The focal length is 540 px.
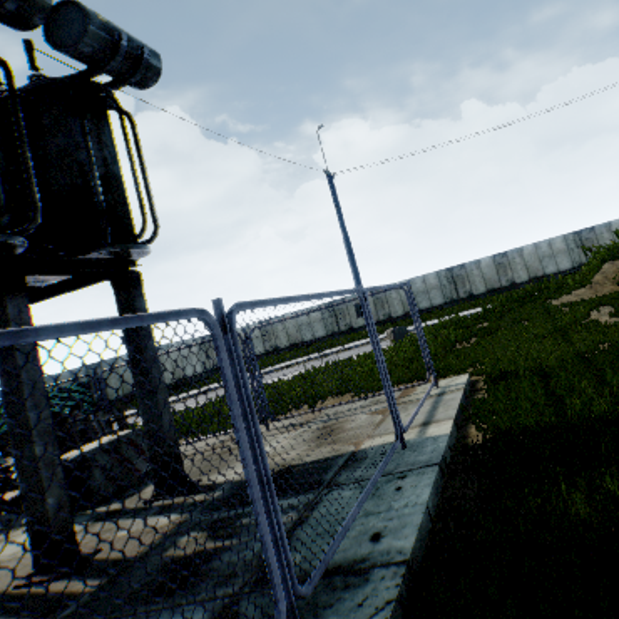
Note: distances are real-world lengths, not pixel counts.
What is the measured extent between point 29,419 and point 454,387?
22.2 feet

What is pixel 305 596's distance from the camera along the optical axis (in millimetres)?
3887

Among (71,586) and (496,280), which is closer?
(71,586)

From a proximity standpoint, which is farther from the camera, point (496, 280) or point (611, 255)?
point (496, 280)

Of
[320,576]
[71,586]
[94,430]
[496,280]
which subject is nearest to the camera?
[320,576]

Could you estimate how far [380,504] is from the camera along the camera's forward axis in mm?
5538

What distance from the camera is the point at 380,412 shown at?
10089 mm

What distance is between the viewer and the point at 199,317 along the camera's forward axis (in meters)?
3.54

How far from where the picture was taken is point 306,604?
414 centimetres

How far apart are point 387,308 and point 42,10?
40.7m

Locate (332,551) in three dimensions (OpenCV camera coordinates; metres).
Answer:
(0.22, 1.83, 4.42)

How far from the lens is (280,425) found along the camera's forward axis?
12.1m

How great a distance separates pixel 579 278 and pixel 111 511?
534 inches

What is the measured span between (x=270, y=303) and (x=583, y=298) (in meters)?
12.6

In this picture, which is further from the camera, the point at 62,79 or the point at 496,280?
the point at 496,280

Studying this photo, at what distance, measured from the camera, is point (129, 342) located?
900cm

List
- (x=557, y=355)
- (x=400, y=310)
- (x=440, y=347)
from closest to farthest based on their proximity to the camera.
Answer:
(x=557, y=355) < (x=440, y=347) < (x=400, y=310)

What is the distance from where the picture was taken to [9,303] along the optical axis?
696cm

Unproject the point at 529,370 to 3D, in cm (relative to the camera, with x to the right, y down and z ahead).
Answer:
(414, 114, 968)

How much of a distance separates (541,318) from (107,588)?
11417mm

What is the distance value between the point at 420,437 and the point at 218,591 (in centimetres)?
347

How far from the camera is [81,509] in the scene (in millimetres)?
9878

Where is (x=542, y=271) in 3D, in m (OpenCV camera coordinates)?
(19.36, -3.07, 41.66)
